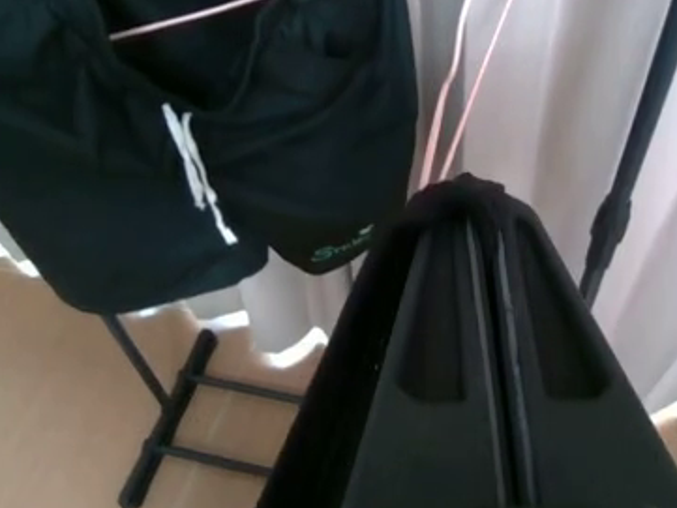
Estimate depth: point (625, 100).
About 635 mm.

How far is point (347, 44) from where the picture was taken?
Around 584 mm.

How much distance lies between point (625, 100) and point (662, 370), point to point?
Looks like 651 mm.

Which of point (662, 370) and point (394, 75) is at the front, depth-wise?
Pretty sure it's point (394, 75).

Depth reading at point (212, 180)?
It's about 637 mm away.

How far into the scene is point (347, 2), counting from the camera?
Its depth is about 557 mm.

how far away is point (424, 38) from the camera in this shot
I'd estimate 666 mm.

